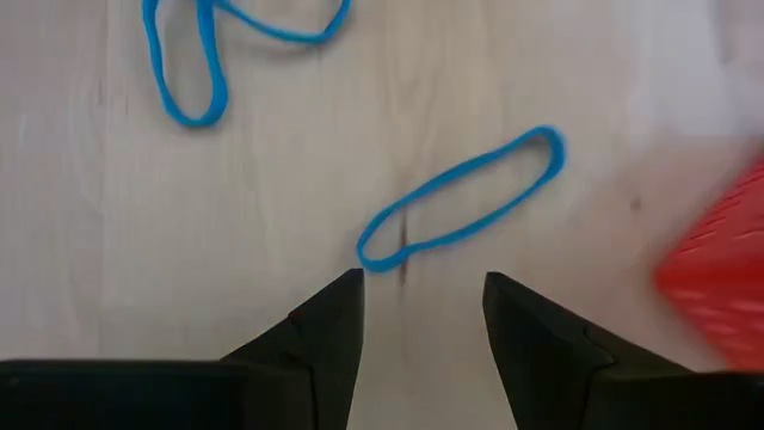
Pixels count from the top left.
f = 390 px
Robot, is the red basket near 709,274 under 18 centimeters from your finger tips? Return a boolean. True
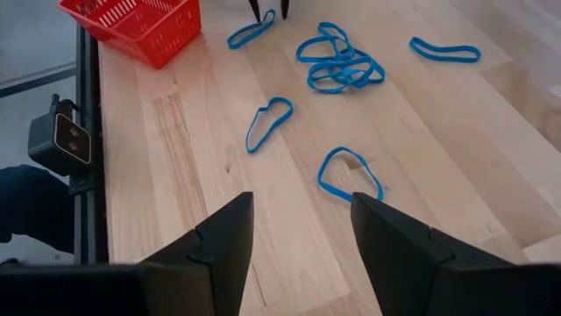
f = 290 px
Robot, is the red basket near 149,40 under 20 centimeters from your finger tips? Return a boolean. False
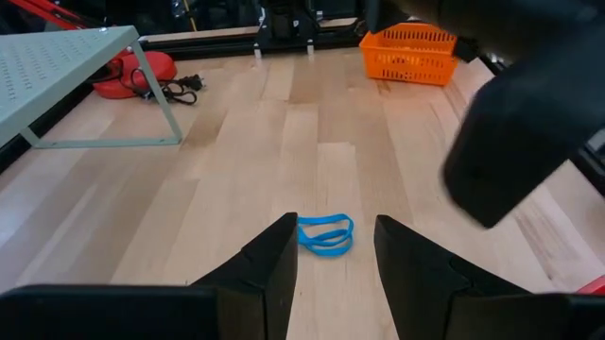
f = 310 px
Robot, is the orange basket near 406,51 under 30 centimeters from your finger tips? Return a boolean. False
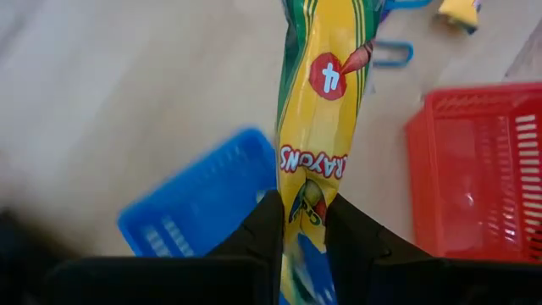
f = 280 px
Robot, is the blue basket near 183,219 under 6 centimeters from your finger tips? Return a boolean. False
